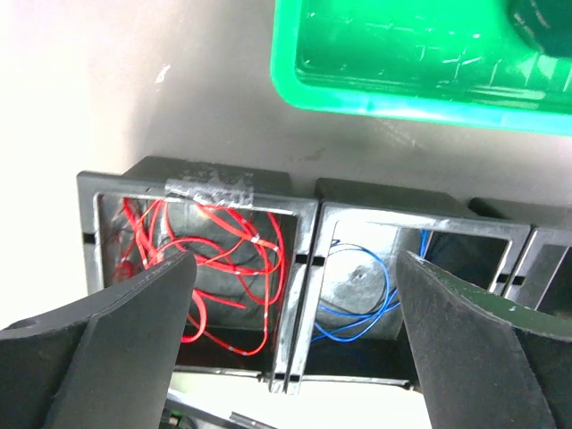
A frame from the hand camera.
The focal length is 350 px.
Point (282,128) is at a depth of 24 centimetres.
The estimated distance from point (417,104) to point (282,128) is 9 centimetres.
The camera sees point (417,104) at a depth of 18 centimetres.
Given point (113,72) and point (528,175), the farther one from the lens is point (528,175).
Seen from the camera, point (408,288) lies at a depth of 13 centimetres.
